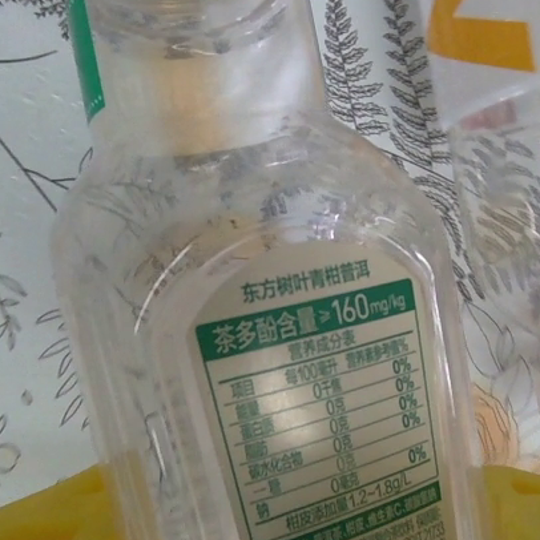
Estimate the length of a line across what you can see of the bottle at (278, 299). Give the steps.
True size ≈ 10.5 cm
Edges: (67, 324), (452, 279)
Size in pixels = √((452 − 67)² + (324 − 279)²) = 388 px
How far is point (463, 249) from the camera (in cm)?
15.6
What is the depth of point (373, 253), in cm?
7.0
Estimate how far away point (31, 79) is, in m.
0.119
